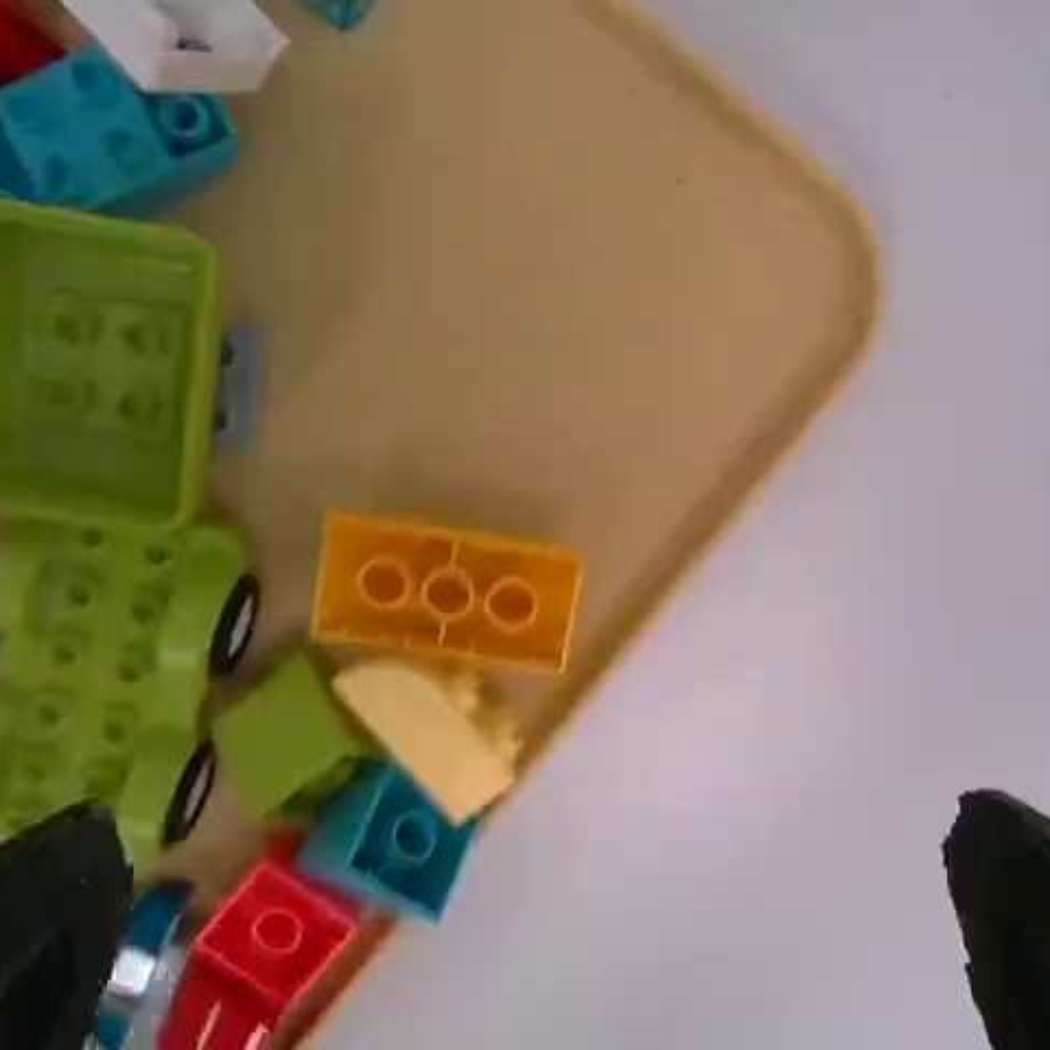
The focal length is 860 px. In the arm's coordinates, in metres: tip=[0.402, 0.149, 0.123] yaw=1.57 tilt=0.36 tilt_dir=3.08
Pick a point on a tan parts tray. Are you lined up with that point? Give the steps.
Tan parts tray: pixel (694, 130)
Going straight down, the gripper lands at: (528, 622)
Offset right in the picture ≈ 0.044 m
Offset up in the picture ≈ 0.127 m
Picture right, in the arm's axes = (cos(yaw), sin(yaw)) = (cos(1.57), sin(1.57)) = (0.001, 1.000)
Picture up, in the arm's axes = (-sin(yaw), cos(yaw)) = (-1.000, 0.001)
Move = offset right · picture right + offset up · picture up = 0.044 · (0.001, 1.000) + 0.127 · (-1.000, 0.001) = (-0.127, 0.044) m
New position = tip + move = (0.402, 0.149) + (-0.127, 0.044) = (0.275, 0.193) m
Distance to move = √((-0.127)² + 0.044²) = 0.134 m
Lined up (within 0.02 m)? 0.134 ≥ 0.02, so no
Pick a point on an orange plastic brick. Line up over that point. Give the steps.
Orange plastic brick: pixel (449, 593)
Going straight down, the gripper lands at: (528, 622)
Offset right in the picture ≈ -0.020 m
Offset up in the picture ≈ 0.007 m
Picture right, in the arm's axes = (cos(yaw), sin(yaw)) = (cos(1.57), sin(1.57)) = (0.001, 1.000)
Picture up, in the arm's axes = (-sin(yaw), cos(yaw)) = (-1.000, 0.001)
Move = offset right · picture right + offset up · picture up = -0.020 · (0.001, 1.000) + 0.007 · (-1.000, 0.001) = (-0.007, -0.020) m
New position = tip + move = (0.402, 0.149) + (-0.007, -0.020) = (0.395, 0.129) m
Distance to move = √((-0.007)² + (-0.020)²) = 0.021 m
Lined up already (within 0.02 m)? 0.021 ≥ 0.02, so no
